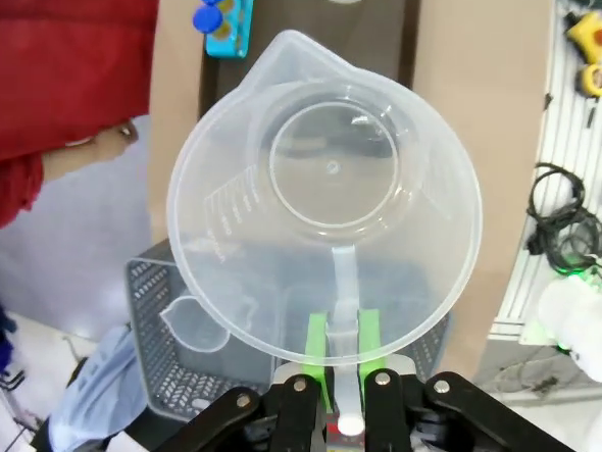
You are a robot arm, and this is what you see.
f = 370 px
Query: Camera-to-spot at (535, 278) range, in millimetres? Roughly is fine. Format: JSON
Result: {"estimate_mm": 675}
Query: I'd like the distance from the camera to the spot at (168, 351). Give it in millimetres. Roughly is fine. Format: JSON
Result: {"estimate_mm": 632}
Query: Now find how far the spot at (535, 278) is from the spot at (105, 263). Give it in millimetres. Roughly is fine. Format: JSON
Result: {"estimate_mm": 1858}
Query: Estimate, in the real 3D scene, the distance from the spot at (80, 329) to the spot at (198, 409). Give it in millimetres. Roughly is fine. Format: JSON
Result: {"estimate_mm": 1812}
